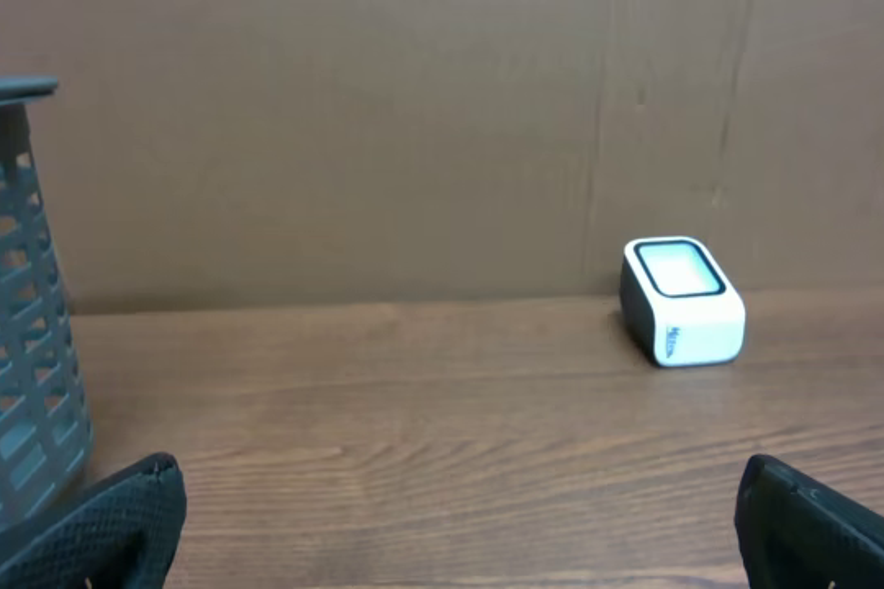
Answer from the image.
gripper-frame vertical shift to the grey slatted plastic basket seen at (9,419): 116 millimeters down
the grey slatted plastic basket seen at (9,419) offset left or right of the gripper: 243 millimeters to the left
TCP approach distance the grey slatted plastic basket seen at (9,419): 158 millimeters
